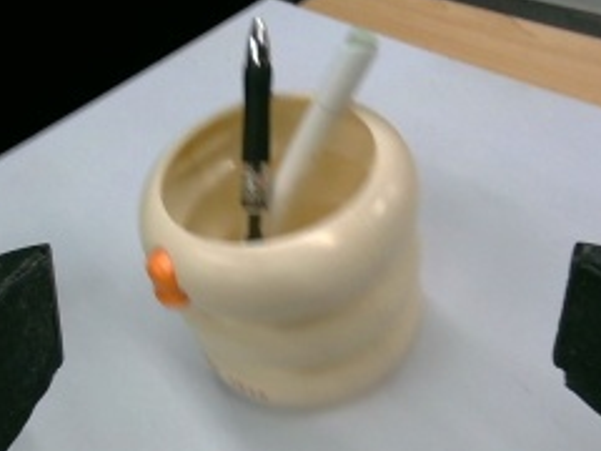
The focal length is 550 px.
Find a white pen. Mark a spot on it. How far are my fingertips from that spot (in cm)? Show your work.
Where the fingertips would meet: at (300, 259), depth ≈ 11.2 cm
White pen: at (334, 96), depth ≈ 19.1 cm
Forward = object depth - fingertip depth = 19.1 - 11.2 = 7.9 cm
Right of the fingertips ≈ 1.8 cm
Down from the fingertips ≈ -5.2 cm
Total distance = √(forward² + right² + down²) = √(7.9² + 1.8² + (-5.2)²) = 9.6 cm
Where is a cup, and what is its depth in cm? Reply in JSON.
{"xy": [296, 301], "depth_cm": 16.8}
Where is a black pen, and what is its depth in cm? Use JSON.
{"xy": [256, 68], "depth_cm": 20.1}
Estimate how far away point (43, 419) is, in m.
0.26
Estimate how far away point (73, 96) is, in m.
1.24
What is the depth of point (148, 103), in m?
0.43
